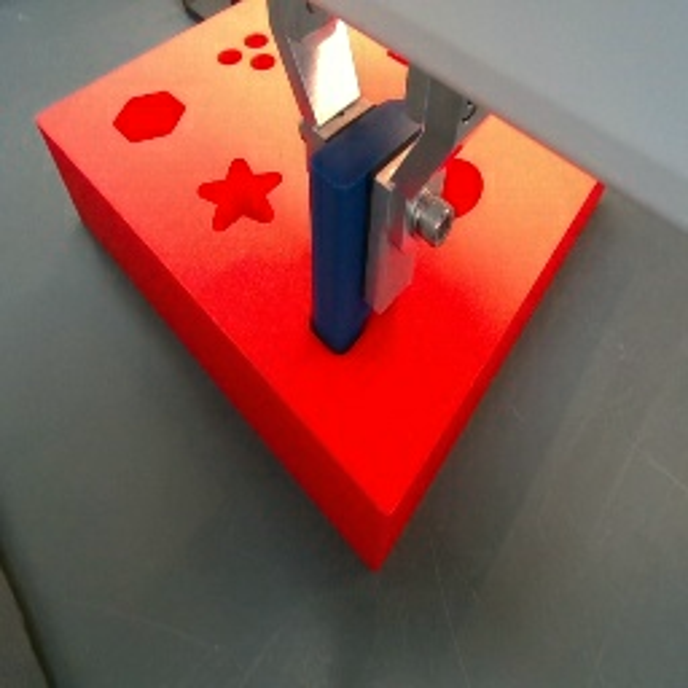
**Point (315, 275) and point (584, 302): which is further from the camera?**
My answer is point (584, 302).

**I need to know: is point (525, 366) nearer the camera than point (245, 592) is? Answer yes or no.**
No

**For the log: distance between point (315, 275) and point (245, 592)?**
Estimated: 94mm.

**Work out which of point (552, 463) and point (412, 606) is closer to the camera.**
Point (412, 606), I think.

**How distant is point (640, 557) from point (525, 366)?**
Looks like 74mm.

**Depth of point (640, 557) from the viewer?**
Around 166mm.

